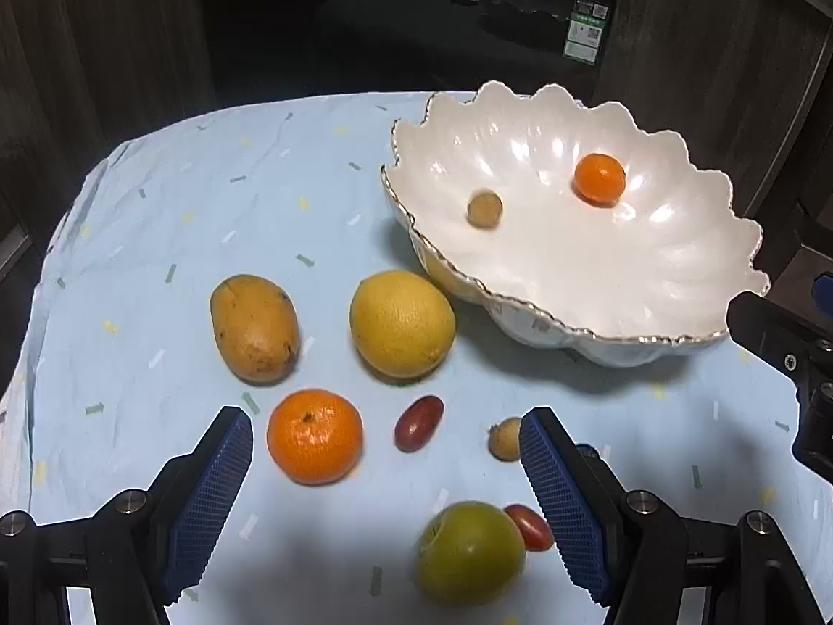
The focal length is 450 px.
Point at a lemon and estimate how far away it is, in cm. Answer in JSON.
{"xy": [400, 319], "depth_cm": 22.1}
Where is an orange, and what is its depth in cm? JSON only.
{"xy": [316, 427], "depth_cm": 19.5}
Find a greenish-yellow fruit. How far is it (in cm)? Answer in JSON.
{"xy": [469, 558], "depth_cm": 15.0}
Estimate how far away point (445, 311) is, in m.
0.229
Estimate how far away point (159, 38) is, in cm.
54.3
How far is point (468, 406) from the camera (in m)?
0.239
